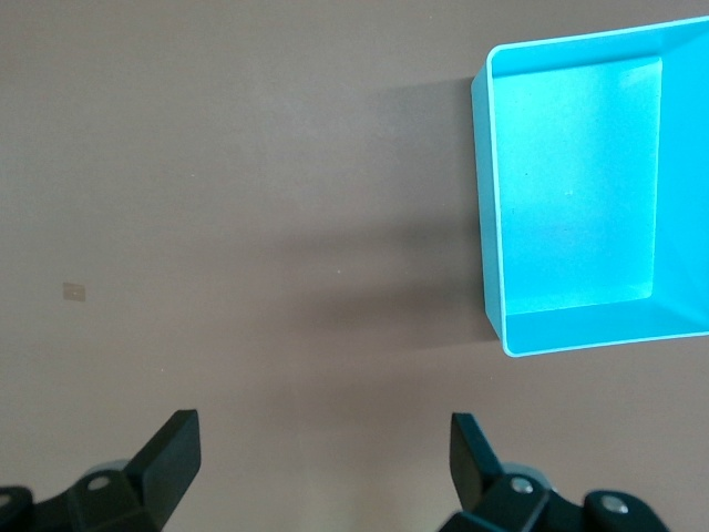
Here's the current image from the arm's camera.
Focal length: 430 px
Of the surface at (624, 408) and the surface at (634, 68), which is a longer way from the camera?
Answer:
the surface at (624, 408)
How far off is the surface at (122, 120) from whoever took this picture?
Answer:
51.6 centimeters
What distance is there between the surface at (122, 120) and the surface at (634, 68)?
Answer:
61.1 centimeters
